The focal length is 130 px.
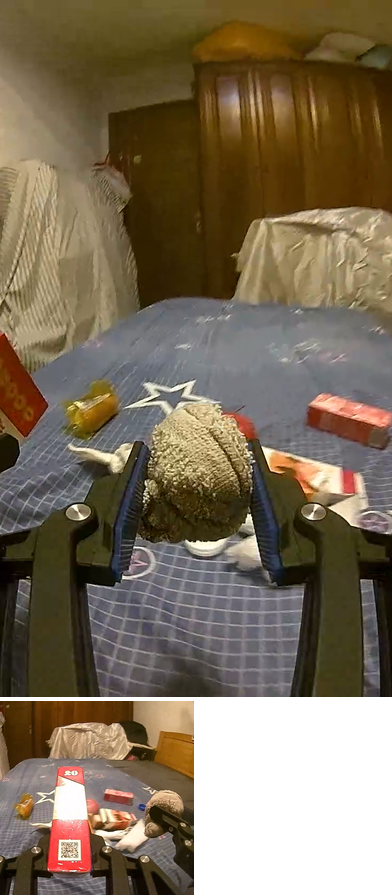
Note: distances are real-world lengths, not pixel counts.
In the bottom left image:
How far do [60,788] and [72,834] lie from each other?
0.039 m

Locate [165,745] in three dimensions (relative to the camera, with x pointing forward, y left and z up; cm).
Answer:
(148.0, -101.9, 72.7)

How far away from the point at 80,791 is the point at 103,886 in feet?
0.672

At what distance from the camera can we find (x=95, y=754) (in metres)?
1.568

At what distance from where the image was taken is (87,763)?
3.663 feet

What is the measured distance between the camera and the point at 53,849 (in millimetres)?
61

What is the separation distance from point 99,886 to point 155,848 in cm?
18.3

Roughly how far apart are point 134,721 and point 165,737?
0.697 m

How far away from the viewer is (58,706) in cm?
154.1

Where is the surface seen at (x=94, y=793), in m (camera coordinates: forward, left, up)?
(0.572, 0.013, 0.022)

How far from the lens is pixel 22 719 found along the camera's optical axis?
174.9cm

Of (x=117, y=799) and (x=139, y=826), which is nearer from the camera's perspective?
(x=139, y=826)

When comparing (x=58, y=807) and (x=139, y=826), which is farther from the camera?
(x=139, y=826)

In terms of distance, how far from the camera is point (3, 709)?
1.467 m

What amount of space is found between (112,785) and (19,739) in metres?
2.257

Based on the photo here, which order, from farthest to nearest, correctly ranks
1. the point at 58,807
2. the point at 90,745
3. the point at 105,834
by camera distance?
the point at 90,745, the point at 105,834, the point at 58,807

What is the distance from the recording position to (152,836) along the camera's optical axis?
13.7cm

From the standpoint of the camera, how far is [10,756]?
1.944 metres

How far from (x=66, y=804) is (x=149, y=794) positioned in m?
0.637

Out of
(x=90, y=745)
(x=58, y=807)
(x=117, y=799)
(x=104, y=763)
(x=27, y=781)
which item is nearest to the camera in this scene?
(x=58, y=807)

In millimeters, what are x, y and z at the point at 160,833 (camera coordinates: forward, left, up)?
(130, -76, -41)

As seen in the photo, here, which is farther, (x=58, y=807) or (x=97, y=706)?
(x=97, y=706)

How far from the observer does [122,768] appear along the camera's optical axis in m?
1.090
